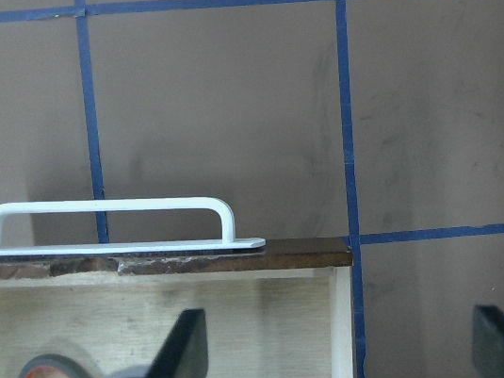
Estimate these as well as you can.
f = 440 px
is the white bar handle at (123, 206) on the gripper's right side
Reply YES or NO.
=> NO
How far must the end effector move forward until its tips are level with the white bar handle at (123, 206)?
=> Approximately 26 centimeters
